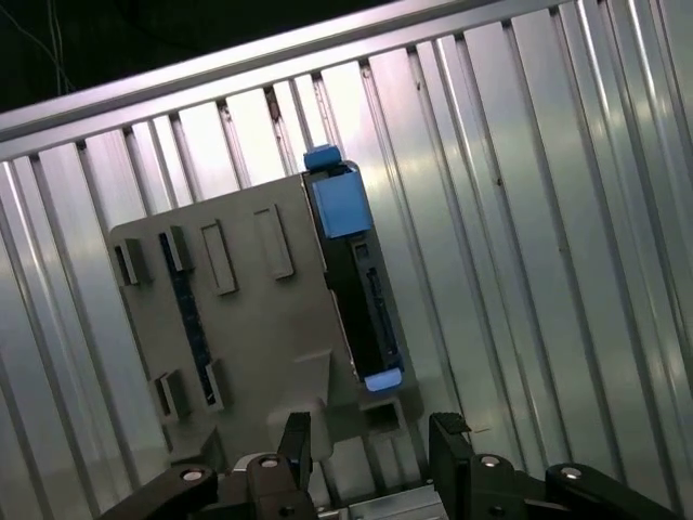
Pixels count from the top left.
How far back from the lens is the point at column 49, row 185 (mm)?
About 349 millimetres.
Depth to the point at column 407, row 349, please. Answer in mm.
Roughly 350 millimetres.
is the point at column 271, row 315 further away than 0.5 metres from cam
no
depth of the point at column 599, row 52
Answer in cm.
Somewhere near 34.8 centimetres.
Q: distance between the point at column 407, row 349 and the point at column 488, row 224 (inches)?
That's roughly 4.8 inches.
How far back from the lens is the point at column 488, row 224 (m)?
0.354 metres from the camera.
